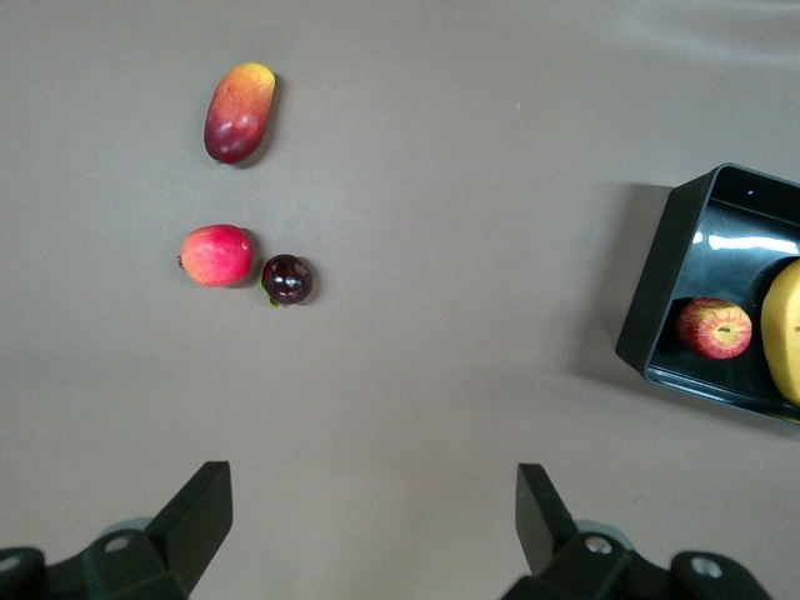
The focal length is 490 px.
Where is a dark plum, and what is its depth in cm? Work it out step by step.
Location: (288, 280)
Edges: (275, 256), (298, 302)
Span in pixels = √((298 - 275)² + (302 - 256)²) = 51 px
Actual span ≈ 6.0 cm
Depth = focal length × actual span / span in pixels = 490 × 6.0 / 51 = 57.6 cm
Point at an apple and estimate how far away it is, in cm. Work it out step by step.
Location: (715, 328)
Edges: (714, 298), (714, 359)
Span in pixels = 359 - 298 = 61 px
Actual span ≈ 7.1 cm
Depth = focal length × actual span / span in pixels = 490 × 7.1 / 61 = 57.0 cm
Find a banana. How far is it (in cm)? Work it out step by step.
Location: (781, 303)
Edges: (779, 273), (779, 390)
Span in pixels = 390 - 273 = 117 px
Actual span ≈ 14.5 cm
Depth = focal length × actual span / span in pixels = 490 × 14.5 / 117 = 60.7 cm
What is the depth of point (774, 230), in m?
0.597
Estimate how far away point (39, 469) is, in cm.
65.2
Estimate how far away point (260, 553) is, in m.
0.657
